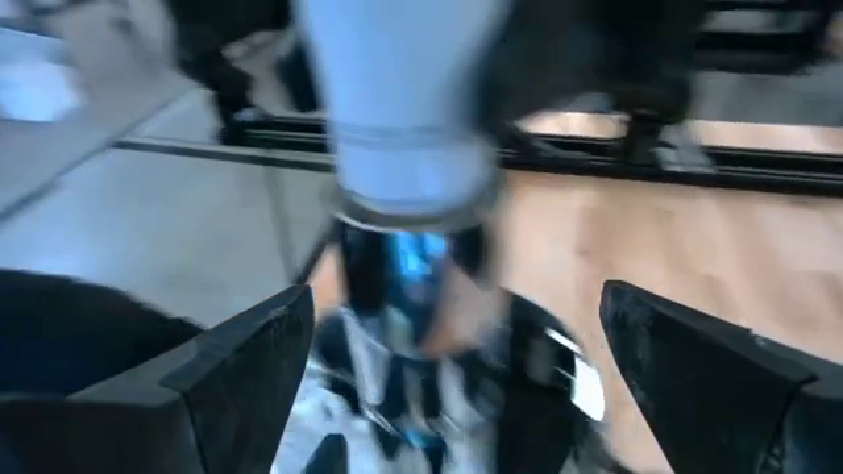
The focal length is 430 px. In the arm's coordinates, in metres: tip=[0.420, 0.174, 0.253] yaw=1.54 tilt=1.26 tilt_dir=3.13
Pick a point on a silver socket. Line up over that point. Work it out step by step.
Silver socket: pixel (411, 285)
Going straight down, the gripper lands at: (459, 306)
Offset right in the image: about -0.012 m
Offset up in the image: about -0.008 m, after correcting for the viewing angle (in raw pixels, the point is above the landing spot)
Image right, in the arm's axes = (cos(yaw), sin(yaw)) = (cos(1.54), sin(1.54)) = (0.031, 1.000)
Image up, in the arm's axes = (-sin(yaw), cos(yaw)) = (-1.000, 0.031)
Move = offset right * image right + offset up * image up = -0.012 * (0.031, 1.000) + (-0.008) * (-1.000, 0.031) = (0.008, -0.012) m
Goal = tip + move = (0.420, 0.174) + (0.008, -0.012) = (0.428, 0.162) m
Length of the move = sqrt(0.008^2 + (-0.012)^2) = 0.014 m
Lined up to begin with (within 0.02 m)? 0.014 < 0.02, so yes
